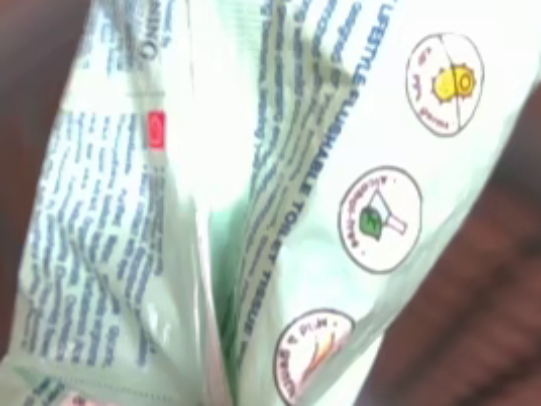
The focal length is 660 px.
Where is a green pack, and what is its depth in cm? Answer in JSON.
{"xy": [309, 67], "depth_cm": 9.6}
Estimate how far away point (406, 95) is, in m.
0.09
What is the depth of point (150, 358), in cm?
10.4
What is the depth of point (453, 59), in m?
0.10
